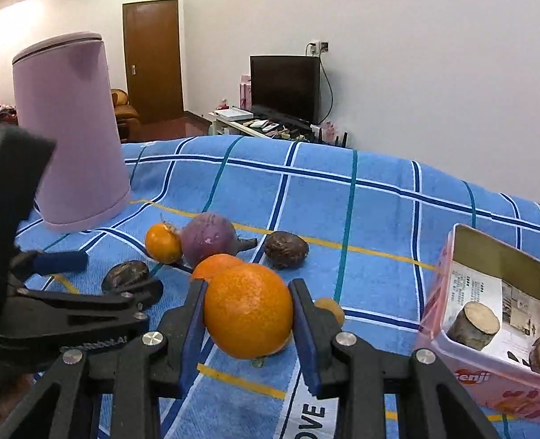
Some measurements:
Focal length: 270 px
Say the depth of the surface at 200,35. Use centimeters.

approx. 298.7 centimeters

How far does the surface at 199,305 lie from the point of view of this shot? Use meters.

approx. 0.098 meters

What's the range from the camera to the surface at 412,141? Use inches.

approx. 48.8 inches

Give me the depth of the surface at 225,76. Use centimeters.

approx. 272.1 centimeters

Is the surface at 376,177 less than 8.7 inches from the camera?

no

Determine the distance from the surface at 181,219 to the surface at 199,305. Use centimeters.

approx. 21.2 centimeters

